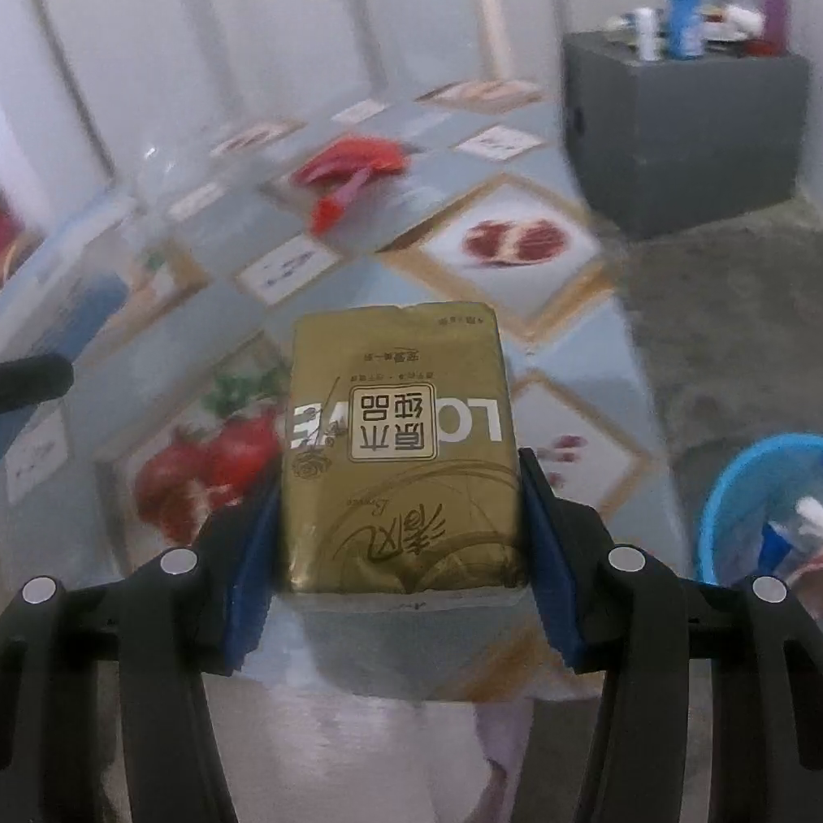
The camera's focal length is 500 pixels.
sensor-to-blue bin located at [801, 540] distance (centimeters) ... 33
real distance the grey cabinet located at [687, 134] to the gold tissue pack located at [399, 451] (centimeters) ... 101
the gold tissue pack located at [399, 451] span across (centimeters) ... 5
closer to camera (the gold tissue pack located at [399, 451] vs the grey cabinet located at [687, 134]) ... gold tissue pack
